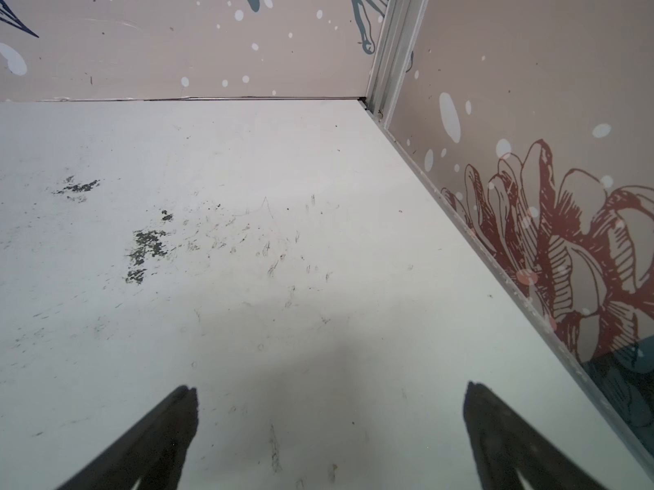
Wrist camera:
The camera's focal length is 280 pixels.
(1) Check whether the distance from the camera to the surface at (343, 248) exceeds 390 millimetres.
Solution: No.
(2) between the surface at (14, 353) and the surface at (201, 110) which is further from camera
Solution: The surface at (201, 110).
(3) Of the surface at (462, 470) and the surface at (557, 243), which one is farther from the camera?
Solution: The surface at (557, 243).
(4) Does the surface at (263, 150) fall at a range of less than 600 millimetres from the camera?
Solution: Yes.
(5) What's the as-the-crow-flies distance from the surface at (462, 470) to the surface at (14, 353)? No need to be exact. Say it as you would aloud.
Solution: Two hundred sixty-six millimetres.
(6) Not the pixel distance, the real one: how far is the surface at (263, 150) from the surface at (201, 110)? No need to be exact. Say it as you would aloud.
Solution: One hundred four millimetres.
